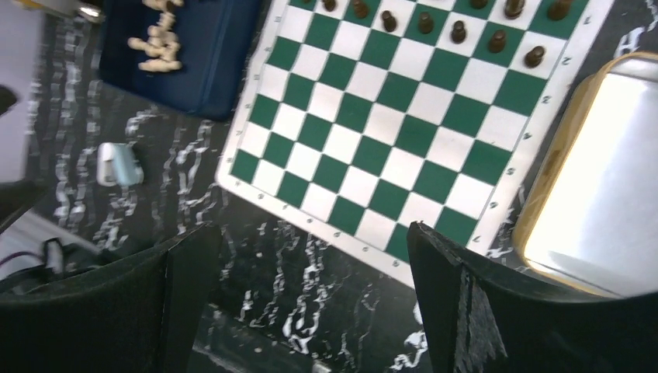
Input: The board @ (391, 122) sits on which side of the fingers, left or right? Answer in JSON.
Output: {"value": "right"}
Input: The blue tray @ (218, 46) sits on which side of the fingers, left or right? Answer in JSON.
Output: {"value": "left"}
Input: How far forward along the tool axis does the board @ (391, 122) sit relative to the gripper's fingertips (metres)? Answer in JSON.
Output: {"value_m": 0.21}
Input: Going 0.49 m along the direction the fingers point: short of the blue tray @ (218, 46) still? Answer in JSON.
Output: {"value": false}
